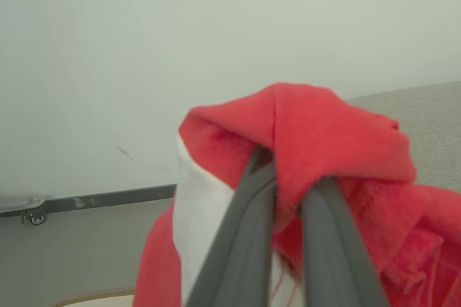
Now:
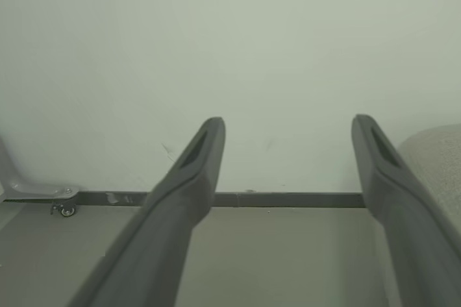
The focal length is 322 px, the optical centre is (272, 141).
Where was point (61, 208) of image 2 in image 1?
[31, 217]
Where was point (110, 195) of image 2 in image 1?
[77, 200]
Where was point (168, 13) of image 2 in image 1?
[106, 31]
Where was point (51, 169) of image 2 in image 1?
[17, 183]
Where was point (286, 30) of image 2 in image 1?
[211, 37]
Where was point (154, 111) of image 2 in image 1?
[106, 119]
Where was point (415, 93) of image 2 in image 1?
[330, 81]
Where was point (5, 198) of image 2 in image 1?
out of view
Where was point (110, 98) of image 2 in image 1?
[64, 111]
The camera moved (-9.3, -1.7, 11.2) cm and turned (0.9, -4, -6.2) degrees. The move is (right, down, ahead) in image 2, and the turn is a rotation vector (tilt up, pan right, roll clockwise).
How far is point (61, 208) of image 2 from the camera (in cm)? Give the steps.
Match in image 1: (31, 217)
Lens distortion: too large to triangulate
Depth ≈ 92.5 cm
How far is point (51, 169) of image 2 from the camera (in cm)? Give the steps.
Match in image 1: (17, 183)
Lens distortion: too large to triangulate
Depth ≈ 94.5 cm
